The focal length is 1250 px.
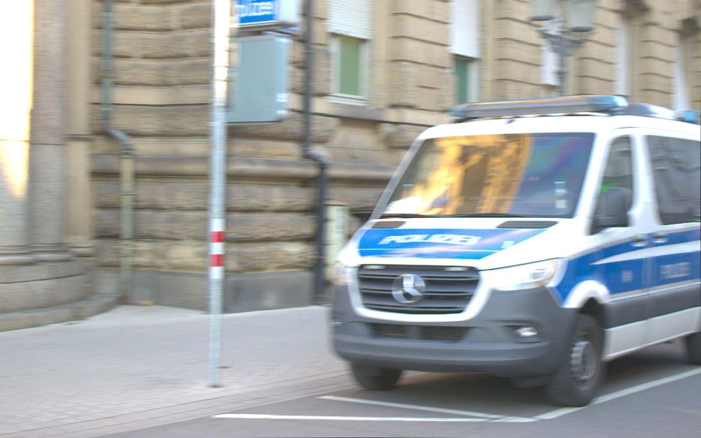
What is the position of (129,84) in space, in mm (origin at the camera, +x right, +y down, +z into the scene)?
(-2912, -1720, 16674)

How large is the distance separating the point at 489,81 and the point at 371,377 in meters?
13.4

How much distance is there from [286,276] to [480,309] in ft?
26.1

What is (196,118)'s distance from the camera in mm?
16368

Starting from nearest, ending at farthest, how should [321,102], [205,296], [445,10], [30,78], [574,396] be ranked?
[574,396]
[30,78]
[205,296]
[321,102]
[445,10]

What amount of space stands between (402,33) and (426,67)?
669 millimetres

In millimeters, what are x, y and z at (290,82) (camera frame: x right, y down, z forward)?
(-693, -1563, 14928)

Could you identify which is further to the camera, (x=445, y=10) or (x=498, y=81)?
(x=498, y=81)

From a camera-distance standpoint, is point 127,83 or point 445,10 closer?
point 127,83

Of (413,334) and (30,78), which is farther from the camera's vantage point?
(30,78)

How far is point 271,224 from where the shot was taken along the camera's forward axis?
16.3m

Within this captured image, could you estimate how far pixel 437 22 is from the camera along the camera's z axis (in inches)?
796

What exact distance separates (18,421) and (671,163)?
7144mm

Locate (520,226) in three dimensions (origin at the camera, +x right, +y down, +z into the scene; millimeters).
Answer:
(1294, 92, 9378)

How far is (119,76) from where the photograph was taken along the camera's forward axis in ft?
54.0

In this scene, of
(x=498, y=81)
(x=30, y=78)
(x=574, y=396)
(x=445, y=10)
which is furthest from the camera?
(x=498, y=81)

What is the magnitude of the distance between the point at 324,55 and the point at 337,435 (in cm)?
998

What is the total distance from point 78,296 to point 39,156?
1.74m

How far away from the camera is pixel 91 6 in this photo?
16313mm

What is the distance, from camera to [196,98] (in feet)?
54.2

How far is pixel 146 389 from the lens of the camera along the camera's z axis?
10.2m

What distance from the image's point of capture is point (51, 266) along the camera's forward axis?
1453 centimetres

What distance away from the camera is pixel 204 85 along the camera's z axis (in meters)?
16.4
